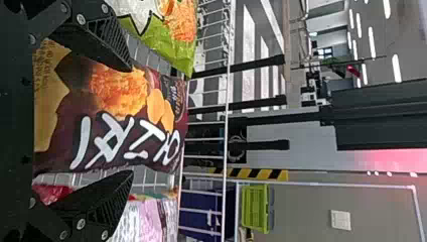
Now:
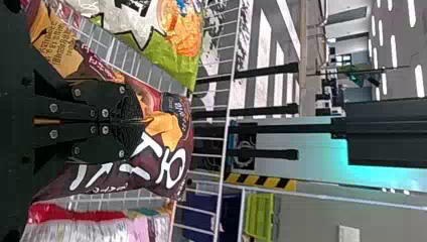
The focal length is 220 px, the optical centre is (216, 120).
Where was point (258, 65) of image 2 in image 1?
[244, 60]
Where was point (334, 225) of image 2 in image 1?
[326, 210]
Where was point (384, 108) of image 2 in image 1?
[367, 93]
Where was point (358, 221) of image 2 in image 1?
[348, 204]
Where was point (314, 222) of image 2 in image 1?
[307, 209]
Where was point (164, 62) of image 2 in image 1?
[162, 47]
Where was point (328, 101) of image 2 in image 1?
[313, 93]
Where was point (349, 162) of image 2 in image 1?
[338, 148]
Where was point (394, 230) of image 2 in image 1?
[381, 210]
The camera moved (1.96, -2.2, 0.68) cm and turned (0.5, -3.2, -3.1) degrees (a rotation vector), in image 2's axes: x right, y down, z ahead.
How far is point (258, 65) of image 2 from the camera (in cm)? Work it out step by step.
Match in image 1: (244, 60)
Lens distortion: small
With the camera's turn undone = (244, 60) rotated by (-0.5, 3.2, 3.1) degrees = (260, 63)
Disparity in x = 260 − 258 = 2 px, too small to triangulate
Estimated depth ≈ 340.0 cm
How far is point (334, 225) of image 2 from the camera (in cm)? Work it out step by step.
Match in image 1: (326, 210)
Lens distortion: small
With the camera's turn undone = (326, 210) rotated by (-0.5, 3.2, 3.1) degrees = (337, 221)
Disparity in y = 221 − 225 = -4 px, too small to triangulate
Estimated depth ≈ 161.5 cm
